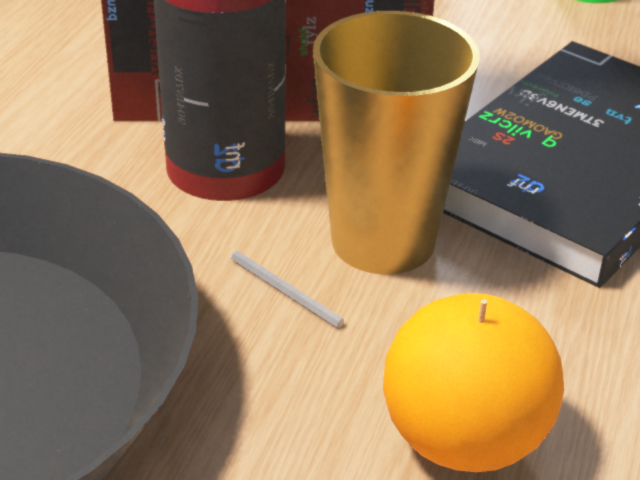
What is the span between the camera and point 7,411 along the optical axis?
52.3 cm

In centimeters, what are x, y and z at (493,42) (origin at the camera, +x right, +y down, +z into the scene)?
(11.2, -12.7, 78.5)

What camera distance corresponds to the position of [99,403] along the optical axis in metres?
0.528

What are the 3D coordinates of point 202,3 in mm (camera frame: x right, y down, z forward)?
(-55, -112, 575)

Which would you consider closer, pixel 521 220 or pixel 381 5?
pixel 521 220

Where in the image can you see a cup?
[390, 132]

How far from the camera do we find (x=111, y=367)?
1.787 feet

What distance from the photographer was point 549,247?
2.002 ft

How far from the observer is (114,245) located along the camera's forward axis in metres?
0.580

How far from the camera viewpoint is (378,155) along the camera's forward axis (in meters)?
0.551

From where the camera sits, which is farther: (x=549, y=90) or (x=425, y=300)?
(x=549, y=90)

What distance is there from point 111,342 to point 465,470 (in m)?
0.174

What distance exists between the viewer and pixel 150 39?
0.671 metres

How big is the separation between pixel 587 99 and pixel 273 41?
0.652 ft

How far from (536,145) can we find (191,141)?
18.5 centimetres

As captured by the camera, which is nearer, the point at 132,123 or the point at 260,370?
the point at 260,370

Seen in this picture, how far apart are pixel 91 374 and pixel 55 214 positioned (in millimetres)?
95

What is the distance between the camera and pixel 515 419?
1.536 feet
